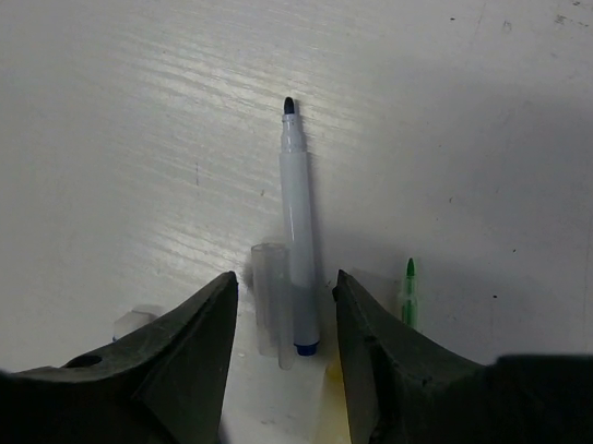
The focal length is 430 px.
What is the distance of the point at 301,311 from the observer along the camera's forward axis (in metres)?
0.152

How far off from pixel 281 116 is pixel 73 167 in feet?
0.274

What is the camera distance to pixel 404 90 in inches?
5.23

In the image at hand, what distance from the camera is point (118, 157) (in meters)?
0.158

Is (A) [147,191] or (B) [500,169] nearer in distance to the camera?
(B) [500,169]

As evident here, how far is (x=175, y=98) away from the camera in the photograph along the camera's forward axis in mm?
149

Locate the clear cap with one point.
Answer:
[270,303]

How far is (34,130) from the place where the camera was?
16.4 cm

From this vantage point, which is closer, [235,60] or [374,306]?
[374,306]

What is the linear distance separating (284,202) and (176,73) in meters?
0.058

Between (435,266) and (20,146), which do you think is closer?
(435,266)

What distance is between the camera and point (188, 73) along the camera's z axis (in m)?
0.147

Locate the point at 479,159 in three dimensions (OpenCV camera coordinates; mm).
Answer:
(57, -19, 132)

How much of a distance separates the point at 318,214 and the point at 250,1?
0.072 metres

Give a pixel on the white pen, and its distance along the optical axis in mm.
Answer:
[298,223], 146 mm

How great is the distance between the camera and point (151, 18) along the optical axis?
14.6 centimetres

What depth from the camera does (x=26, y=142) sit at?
6.51 inches

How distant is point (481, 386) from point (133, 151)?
0.478 feet

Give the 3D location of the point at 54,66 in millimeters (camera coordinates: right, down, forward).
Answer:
(-88, -57, 157)
